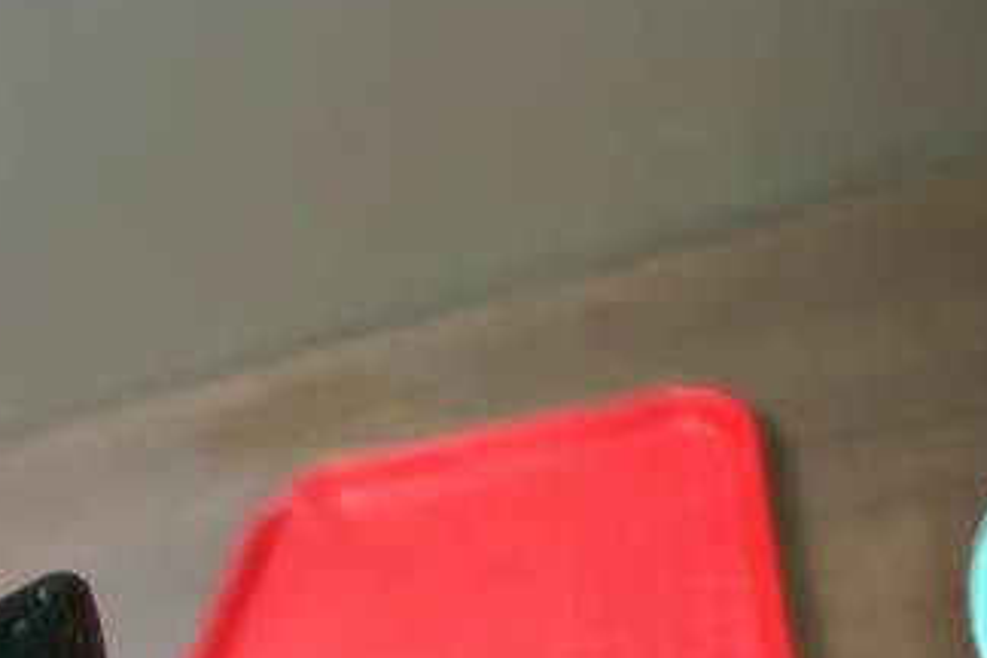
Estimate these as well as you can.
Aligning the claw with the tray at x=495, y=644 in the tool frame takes 3.9 cm left and 27.6 cm down.
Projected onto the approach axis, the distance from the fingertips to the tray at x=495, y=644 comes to 26.6 cm.
